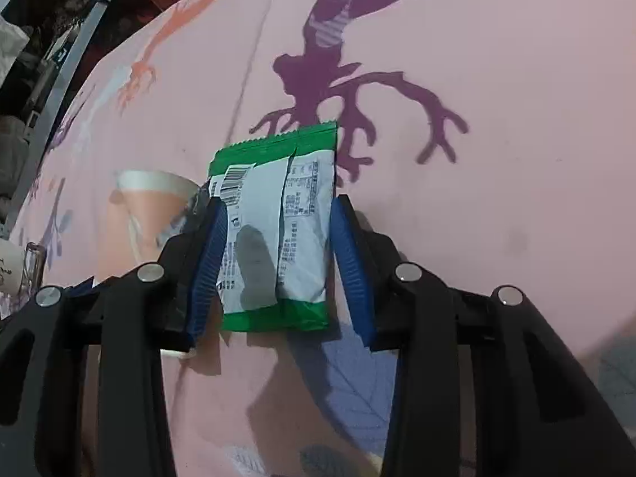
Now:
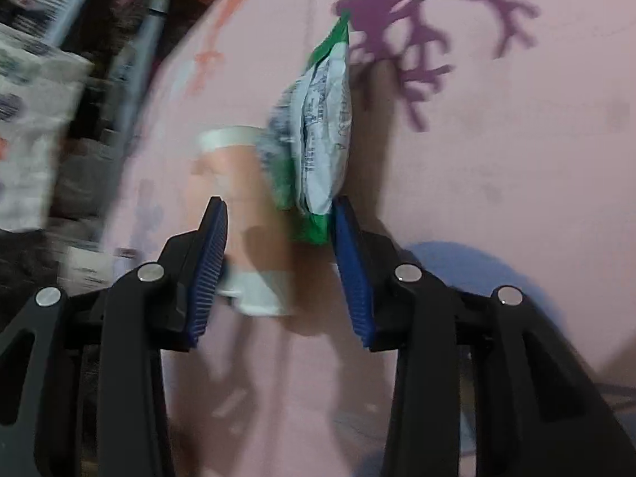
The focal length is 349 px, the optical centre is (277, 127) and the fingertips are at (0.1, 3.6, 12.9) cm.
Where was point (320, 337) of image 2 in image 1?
[216, 376]
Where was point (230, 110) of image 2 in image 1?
[152, 136]
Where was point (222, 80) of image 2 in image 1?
[151, 99]
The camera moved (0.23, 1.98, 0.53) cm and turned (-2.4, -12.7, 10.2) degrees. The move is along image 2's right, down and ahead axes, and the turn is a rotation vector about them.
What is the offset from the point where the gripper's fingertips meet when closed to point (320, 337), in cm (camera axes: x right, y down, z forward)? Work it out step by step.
Match in image 1: (216, 376)
Lens distortion: too large to triangulate
Depth ~ 11.9 cm
Right of the camera ~ 1.7 cm
Down from the camera ~ 8.3 cm
From the fingertips = (right, down, depth) - fingertips = (1.7, 8.3, 11.9) - (0.1, 3.6, 12.9) = (1.6, 4.7, -1.0) cm
If I closed now, would that point be between the fingertips? no
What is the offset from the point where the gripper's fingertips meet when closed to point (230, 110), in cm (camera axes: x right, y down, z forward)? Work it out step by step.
Match in image 1: (152, 136)
Lens distortion: small
Corrected for the turn = (152, 136) rotated by (2.4, 12.7, -10.2) degrees = (236, 135)
Shift in y = 135 - 110 = 25 px
Pixels from centre = 135 - 127 = 8 px
Depth = (focal length * move down - pixels from centre * move ahead) / shift = (349 * 1.98 - 8 * 0.53) / 25 = (691.02 - 4.24) / 25 = 686.78 / 25 = 27.5 cm
Right of the camera = (x - centre x) * depth / focal length = (230 - 277) * 27.5 / 349 = -3.7 cm
Down from the camera = (y - centre y) * depth / focal length = (110 - 127) * 27.5 / 349 = -1.3 cm
From the fingertips = (right, down, depth) - fingertips = (-3.7, -1.3, 27.5) - (0.1, 3.6, 12.9) = (-3.8, -4.9, 14.6) cm
If I closed now, would that point be between the fingertips? no
